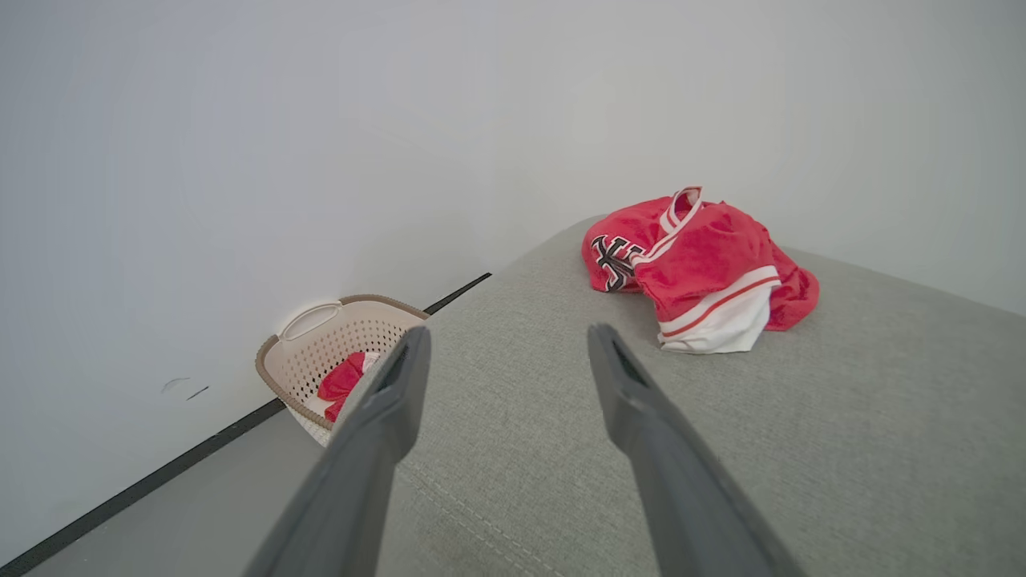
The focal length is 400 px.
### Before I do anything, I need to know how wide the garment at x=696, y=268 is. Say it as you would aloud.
one hundred sixty-six millimetres

